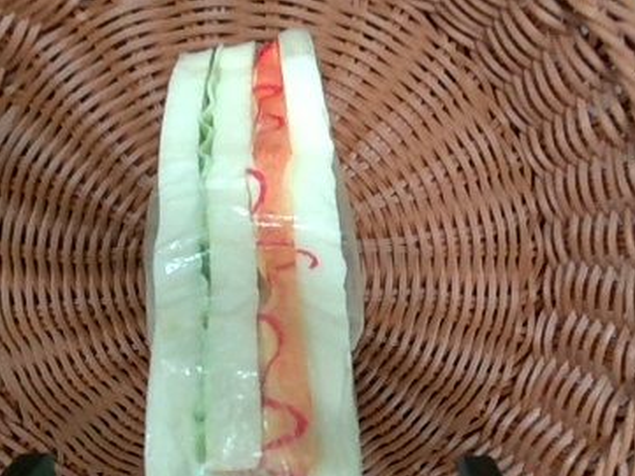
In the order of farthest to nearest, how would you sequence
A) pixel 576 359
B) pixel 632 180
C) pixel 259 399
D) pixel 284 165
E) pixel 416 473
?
pixel 416 473
pixel 576 359
pixel 632 180
pixel 284 165
pixel 259 399

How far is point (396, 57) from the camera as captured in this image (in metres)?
0.245

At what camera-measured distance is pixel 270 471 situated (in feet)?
0.478

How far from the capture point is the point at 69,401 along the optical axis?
10.34 inches

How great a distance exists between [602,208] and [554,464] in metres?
0.091

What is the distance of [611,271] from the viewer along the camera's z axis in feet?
0.753

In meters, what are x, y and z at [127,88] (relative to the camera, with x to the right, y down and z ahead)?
(-0.069, -0.054, 0.246)

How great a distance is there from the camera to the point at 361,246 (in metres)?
0.251

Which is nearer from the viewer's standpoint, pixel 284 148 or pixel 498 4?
pixel 284 148

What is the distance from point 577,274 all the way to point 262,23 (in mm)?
143

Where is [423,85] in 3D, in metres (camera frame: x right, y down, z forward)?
(0.038, -0.055, 0.245)

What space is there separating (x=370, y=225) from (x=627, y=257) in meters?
0.088

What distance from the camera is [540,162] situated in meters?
0.245

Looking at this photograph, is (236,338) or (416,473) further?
(416,473)

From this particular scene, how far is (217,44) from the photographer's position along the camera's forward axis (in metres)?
0.242

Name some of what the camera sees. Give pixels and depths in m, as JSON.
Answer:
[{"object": "basket", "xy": [537, 169], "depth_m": 0.249}, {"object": "sandwich", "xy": [257, 294], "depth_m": 0.158}]

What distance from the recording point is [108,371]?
0.262m

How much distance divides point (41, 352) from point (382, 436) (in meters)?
0.136
